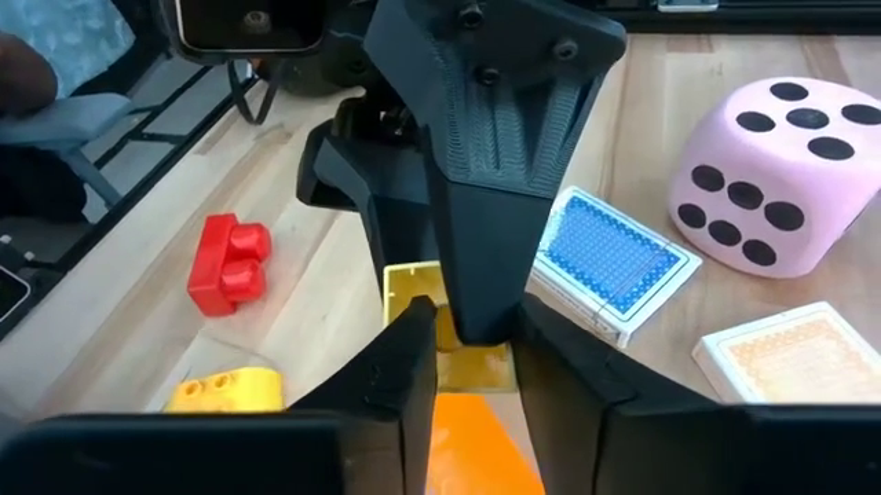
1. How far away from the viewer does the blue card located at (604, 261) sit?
Approximately 0.251 m
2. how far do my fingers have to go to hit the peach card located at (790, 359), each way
Right by 0.150 m, then down by 0.064 m, then forward by 0.076 m
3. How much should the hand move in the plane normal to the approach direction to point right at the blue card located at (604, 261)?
Right by 0.083 m, then down by 0.041 m
